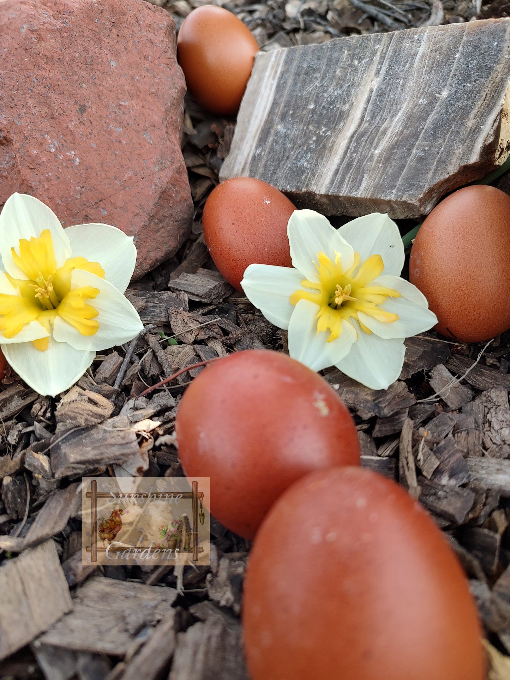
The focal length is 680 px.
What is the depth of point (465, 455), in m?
0.237
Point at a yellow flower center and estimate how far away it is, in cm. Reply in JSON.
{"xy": [346, 293], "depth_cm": 24.2}
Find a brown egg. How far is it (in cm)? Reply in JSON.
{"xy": [259, 432], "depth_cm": 18.4}
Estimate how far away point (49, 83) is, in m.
0.269
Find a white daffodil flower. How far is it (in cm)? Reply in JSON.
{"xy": [343, 297], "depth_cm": 24.0}
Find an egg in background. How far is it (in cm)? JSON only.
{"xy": [247, 227], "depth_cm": 26.6}
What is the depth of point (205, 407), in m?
0.191
